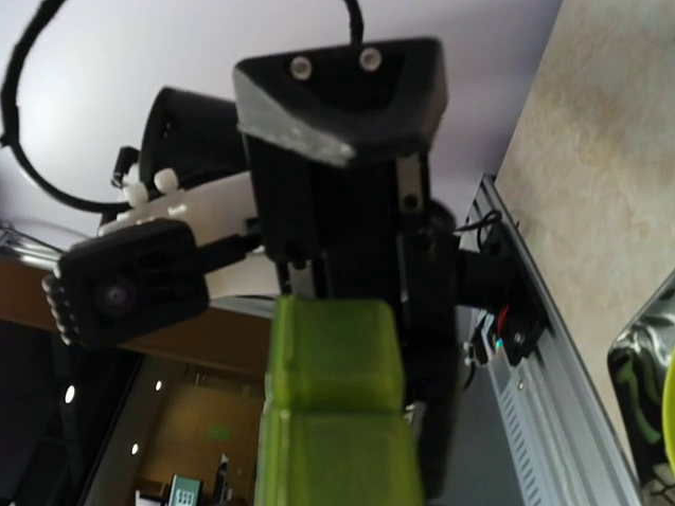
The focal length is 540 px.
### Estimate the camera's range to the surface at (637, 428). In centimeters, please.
30.3 centimeters

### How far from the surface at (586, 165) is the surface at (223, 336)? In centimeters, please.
152.3 centimeters

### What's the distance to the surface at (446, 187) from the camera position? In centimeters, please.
78.9 centimeters

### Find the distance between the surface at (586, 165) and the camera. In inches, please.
18.8 inches

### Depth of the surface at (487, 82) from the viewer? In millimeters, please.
672 millimeters

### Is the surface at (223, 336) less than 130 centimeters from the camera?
no

